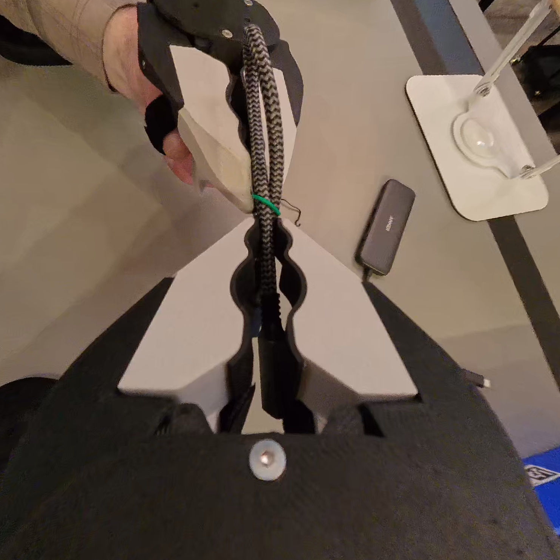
Out of the dark hub at pixel (387, 226) and the spot at (285, 405), the one further from the camera is the dark hub at pixel (387, 226).
In this image, the depth of the spot at (116, 442) is roughly 2.2 inches.
The straight-line distance between the dark hub at pixel (387, 226) and the spot at (116, 442) is 13.4 inches.
In camera coordinates, the grey desk at pixel (60, 202) has a depth of 10.6 inches.
Between the spot at (200, 358) and the spot at (165, 179), the more distant from the lens is the spot at (165, 179).
distance from the spot at (158, 106) to the grey desk at pixel (60, 202) is roughly 7.1 inches
